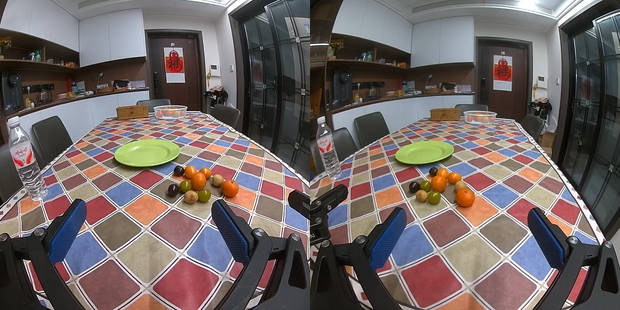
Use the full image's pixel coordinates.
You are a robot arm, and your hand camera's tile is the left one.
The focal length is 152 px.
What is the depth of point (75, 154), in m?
0.59
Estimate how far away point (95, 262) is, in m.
0.18
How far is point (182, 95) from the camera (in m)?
2.50
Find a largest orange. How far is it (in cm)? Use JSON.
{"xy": [230, 188], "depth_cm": 28.4}
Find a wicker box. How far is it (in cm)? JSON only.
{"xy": [131, 111], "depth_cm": 115.9}
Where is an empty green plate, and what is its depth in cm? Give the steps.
Position in the image: (147, 153)
Edge pixels: (114, 155), (180, 150)
Apparent size = √((180 - 114)² + (155 - 150)²) = 66 px
Physical size ≈ 21.8 cm
Distance from the camera = focal length × physical size / apparent size = 152 × 21.8 / 66 = 50.2 cm
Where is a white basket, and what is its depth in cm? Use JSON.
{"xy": [169, 111], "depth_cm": 105.5}
